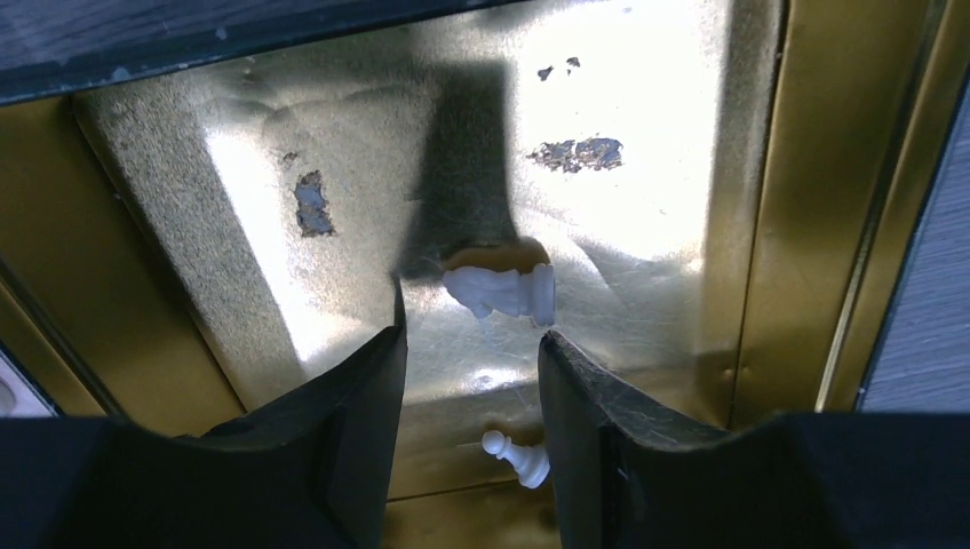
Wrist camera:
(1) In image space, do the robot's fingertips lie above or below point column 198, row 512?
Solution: Above
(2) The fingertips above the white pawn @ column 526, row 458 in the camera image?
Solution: Yes
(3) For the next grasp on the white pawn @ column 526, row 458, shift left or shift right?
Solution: Right
